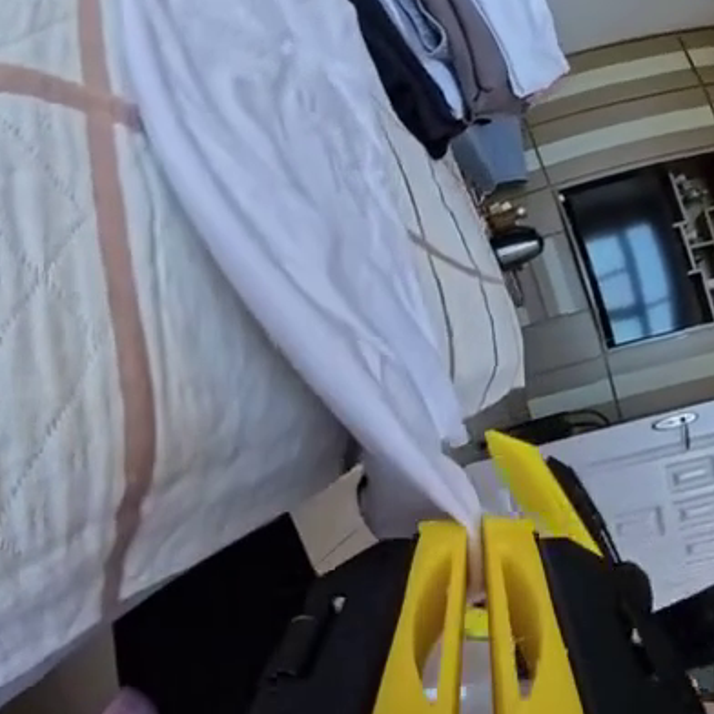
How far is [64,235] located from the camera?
0.471 feet

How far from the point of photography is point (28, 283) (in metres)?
0.13

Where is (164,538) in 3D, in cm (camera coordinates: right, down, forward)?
(-7.5, 6.3, 18.2)

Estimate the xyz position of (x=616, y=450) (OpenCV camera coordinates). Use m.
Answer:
(1.107, 0.355, 1.989)

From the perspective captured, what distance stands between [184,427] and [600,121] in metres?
4.05

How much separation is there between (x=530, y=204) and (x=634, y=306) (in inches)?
40.57

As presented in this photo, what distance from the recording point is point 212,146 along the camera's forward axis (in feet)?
0.69

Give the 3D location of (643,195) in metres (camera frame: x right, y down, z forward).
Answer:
(1.914, -1.268, 3.279)

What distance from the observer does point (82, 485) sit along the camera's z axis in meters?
0.14

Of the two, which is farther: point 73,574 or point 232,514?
point 232,514

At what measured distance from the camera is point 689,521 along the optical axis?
180.6 centimetres

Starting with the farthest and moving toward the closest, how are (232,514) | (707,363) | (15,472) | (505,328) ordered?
(707,363) > (505,328) > (232,514) > (15,472)

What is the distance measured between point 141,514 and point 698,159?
407.0 centimetres

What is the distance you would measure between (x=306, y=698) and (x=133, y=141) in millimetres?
186

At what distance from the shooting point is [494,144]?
3.03 metres

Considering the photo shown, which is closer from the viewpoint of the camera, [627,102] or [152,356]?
[152,356]

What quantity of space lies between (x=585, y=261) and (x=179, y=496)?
3.74m

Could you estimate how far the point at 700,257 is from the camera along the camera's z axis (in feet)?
10.23

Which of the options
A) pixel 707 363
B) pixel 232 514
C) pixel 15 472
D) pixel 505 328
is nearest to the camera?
pixel 15 472

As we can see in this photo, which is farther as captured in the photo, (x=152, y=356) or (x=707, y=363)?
(x=707, y=363)

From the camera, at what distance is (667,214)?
10.545ft

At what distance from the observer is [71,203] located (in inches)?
5.84

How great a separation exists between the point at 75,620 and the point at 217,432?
8.6 centimetres
